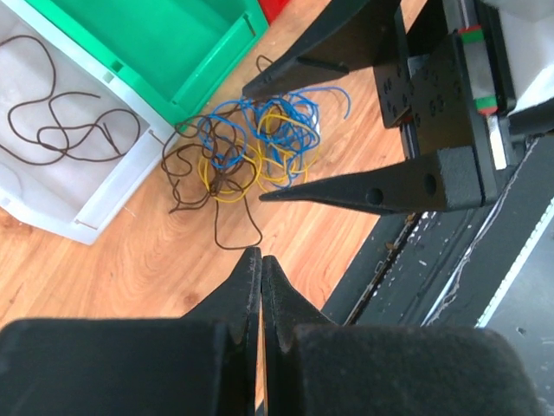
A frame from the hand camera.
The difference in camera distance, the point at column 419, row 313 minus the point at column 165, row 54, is 5.8cm.
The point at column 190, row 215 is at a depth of 34.8cm.
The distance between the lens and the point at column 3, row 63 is 31.0cm.
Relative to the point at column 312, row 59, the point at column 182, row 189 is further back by 15.4cm.
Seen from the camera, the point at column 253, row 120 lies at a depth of 35.2cm.
